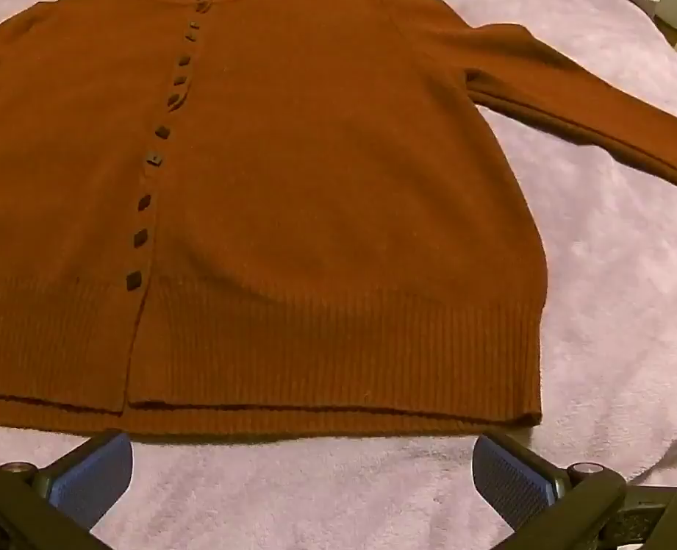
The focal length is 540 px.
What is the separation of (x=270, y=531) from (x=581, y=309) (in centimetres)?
21.6

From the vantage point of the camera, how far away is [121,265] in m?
0.29

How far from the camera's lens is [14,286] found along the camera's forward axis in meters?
0.28

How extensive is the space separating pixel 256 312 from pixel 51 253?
0.429 feet

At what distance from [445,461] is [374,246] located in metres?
0.13

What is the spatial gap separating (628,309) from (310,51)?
1.085 feet

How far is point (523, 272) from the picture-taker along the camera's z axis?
30.6 centimetres

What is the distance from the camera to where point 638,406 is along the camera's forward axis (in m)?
0.27

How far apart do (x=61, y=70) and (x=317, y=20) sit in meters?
0.24

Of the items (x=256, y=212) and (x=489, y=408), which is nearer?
(x=489, y=408)

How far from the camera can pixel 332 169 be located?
359mm

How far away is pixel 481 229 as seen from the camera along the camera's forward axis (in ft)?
1.09

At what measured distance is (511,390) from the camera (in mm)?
264

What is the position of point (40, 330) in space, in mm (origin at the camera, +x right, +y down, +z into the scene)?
(-162, 29, 267)

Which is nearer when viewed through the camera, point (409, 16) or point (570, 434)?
point (570, 434)

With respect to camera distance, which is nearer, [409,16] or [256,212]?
[256,212]

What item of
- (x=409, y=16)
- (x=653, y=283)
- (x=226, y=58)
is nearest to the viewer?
(x=653, y=283)

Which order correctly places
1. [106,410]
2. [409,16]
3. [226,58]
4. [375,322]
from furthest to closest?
[409,16], [226,58], [375,322], [106,410]

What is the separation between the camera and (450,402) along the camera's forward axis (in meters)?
0.26

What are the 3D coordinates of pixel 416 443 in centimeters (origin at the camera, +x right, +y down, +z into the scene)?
(4.0, 8.3, 26.3)

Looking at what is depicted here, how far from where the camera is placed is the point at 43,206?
12.43 inches

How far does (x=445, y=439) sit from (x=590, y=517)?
20.0 cm

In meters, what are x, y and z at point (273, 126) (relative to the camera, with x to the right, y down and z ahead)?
(-0.045, -0.106, 0.382)
